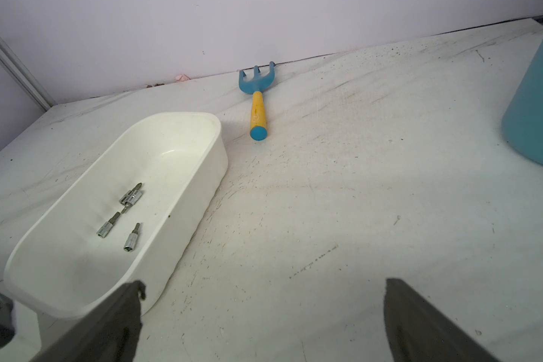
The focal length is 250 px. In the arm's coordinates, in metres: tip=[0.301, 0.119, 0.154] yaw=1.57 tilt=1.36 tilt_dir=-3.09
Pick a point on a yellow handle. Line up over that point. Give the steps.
Yellow handle: at (259, 132)
Where the gripper would land: below the picture
Offset right in the picture ≈ -0.032 m
Offset up in the picture ≈ 0.263 m
Picture right, in the arm's axes = (cos(yaw), sin(yaw)) = (cos(1.57), sin(1.57)) = (0.001, 1.000)
Picture up, in the arm's axes = (-sin(yaw), cos(yaw)) = (-1.000, 0.001)
Move = offset right × picture right + offset up × picture up = -0.032 × (0.001, 1.000) + 0.263 × (-1.000, 0.001) = (-0.263, -0.032) m
New position = tip + move = (0.301, 0.119) + (-0.263, -0.032) = (0.038, 0.087) m
Length of the move = √((-0.263)² + (-0.032)²) = 0.265 m
Lined up before moving (within 0.02 m)? 0.265 ≥ 0.02, so no
